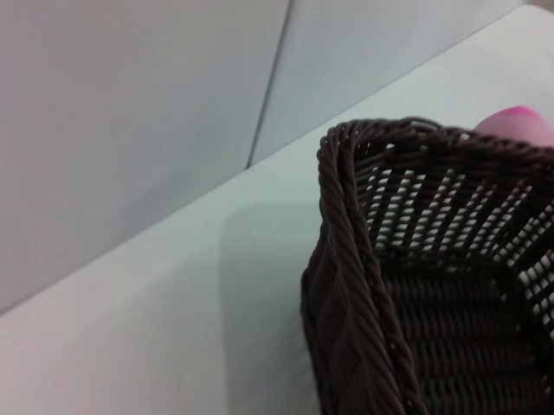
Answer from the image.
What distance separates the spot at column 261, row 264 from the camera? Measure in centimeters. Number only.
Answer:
40.2
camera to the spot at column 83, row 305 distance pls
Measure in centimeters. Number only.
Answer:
34.9
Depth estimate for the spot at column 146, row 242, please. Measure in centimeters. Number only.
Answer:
39.1
